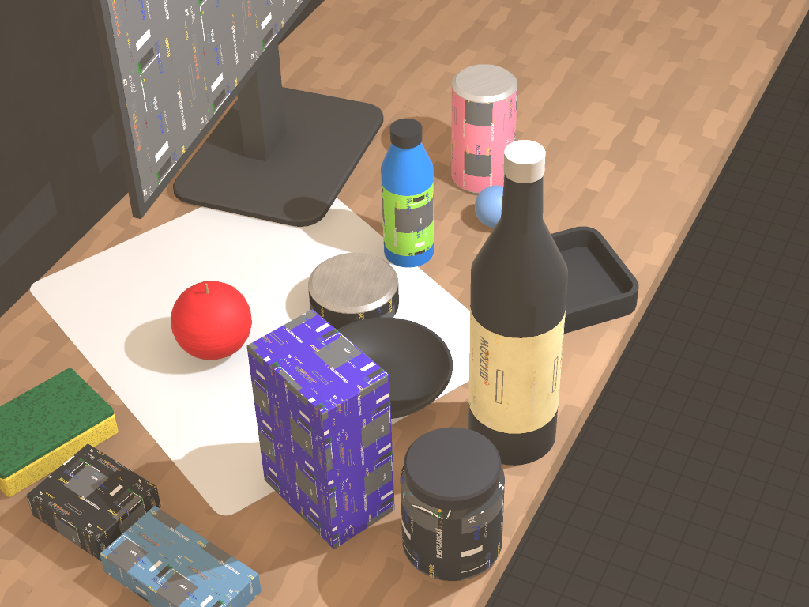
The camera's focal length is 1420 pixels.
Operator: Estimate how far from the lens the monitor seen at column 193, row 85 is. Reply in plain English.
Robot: The distance between the lens and the monitor seen at column 193, row 85 is 1.28 meters.
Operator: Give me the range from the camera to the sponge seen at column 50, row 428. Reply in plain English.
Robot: Along the camera's viewing axis, the sponge seen at column 50, row 428 is 1.21 meters out.
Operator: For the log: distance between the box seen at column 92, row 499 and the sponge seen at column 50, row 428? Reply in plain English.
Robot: Straight-line distance, the box seen at column 92, row 499 to the sponge seen at column 50, row 428: 0.09 meters.
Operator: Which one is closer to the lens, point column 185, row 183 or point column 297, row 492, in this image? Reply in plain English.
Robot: When point column 185, row 183 and point column 297, row 492 are compared by distance to the camera, the closer is point column 297, row 492.
